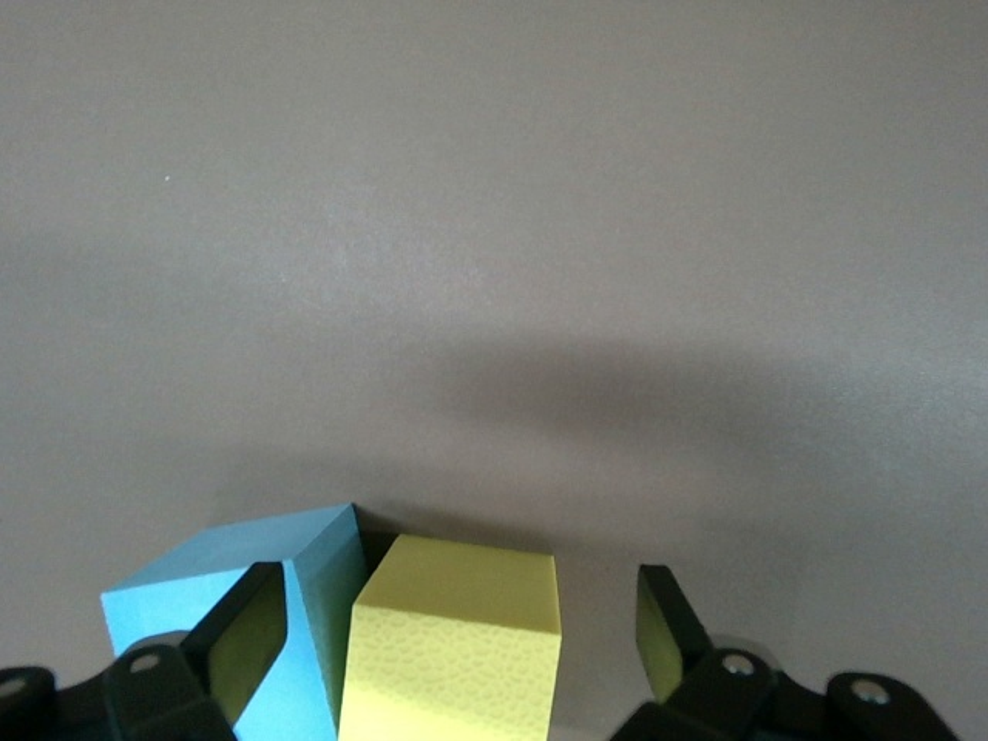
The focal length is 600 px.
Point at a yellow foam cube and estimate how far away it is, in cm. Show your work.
Position in the image: (454, 625)
Edges: (351, 635), (558, 658)
Apparent size = √((558 − 351)² + (658 − 635)²) = 208 px
True size ≈ 5.9 cm
Distance = focal length × true size ÷ apparent size = 600 × 5.9 ÷ 208 = 17.0 cm
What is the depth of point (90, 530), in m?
0.236
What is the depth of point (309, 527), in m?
0.206
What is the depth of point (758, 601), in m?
0.227
